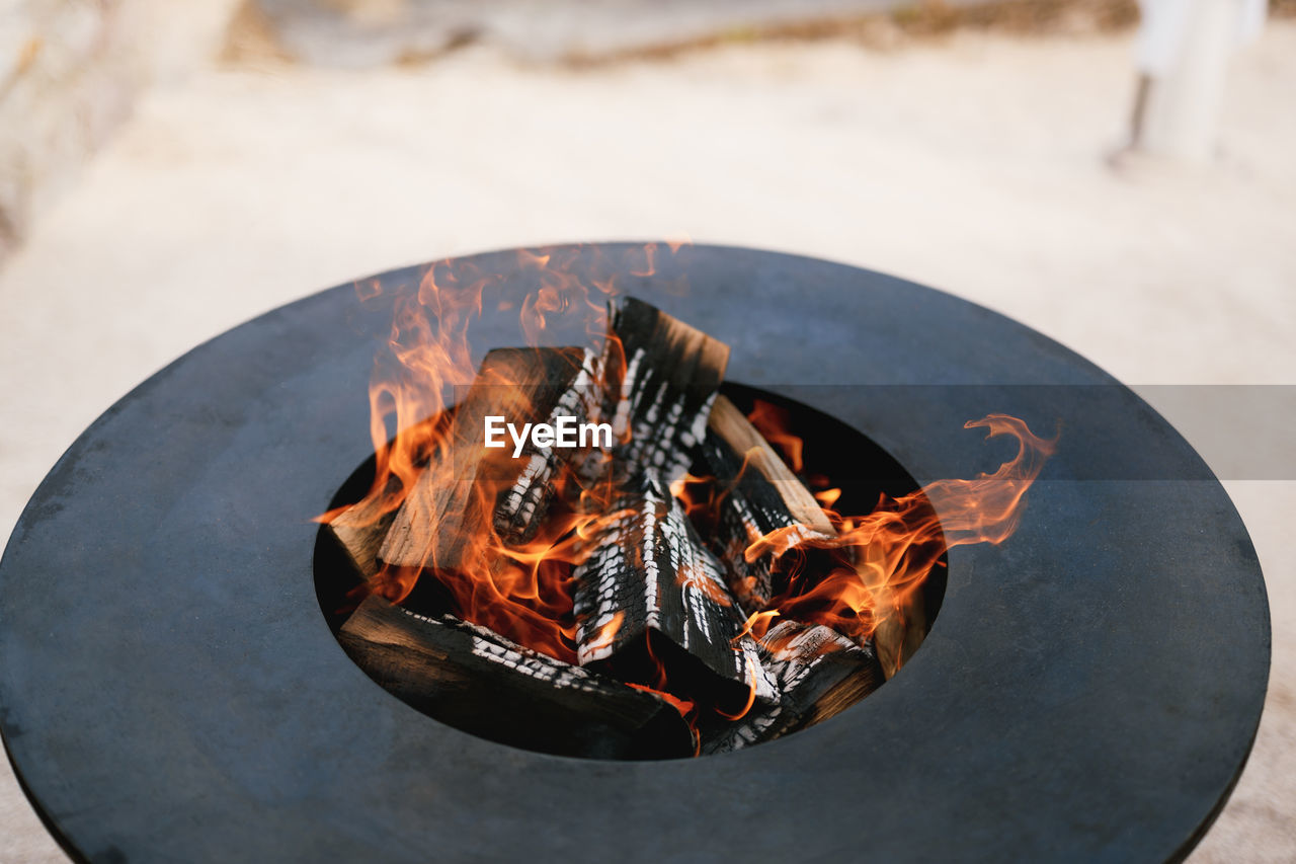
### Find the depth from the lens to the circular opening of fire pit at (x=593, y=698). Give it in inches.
Roughly 43.0 inches.

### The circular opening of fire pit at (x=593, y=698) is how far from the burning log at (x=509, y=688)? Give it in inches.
That's roughly 2.4 inches.

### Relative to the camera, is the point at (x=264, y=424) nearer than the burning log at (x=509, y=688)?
no

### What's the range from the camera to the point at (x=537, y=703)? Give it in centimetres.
Estimated at 108.6 centimetres.

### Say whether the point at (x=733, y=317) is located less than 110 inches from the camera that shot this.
yes

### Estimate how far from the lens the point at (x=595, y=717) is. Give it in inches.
The point at (x=595, y=717) sits about 42.6 inches away.

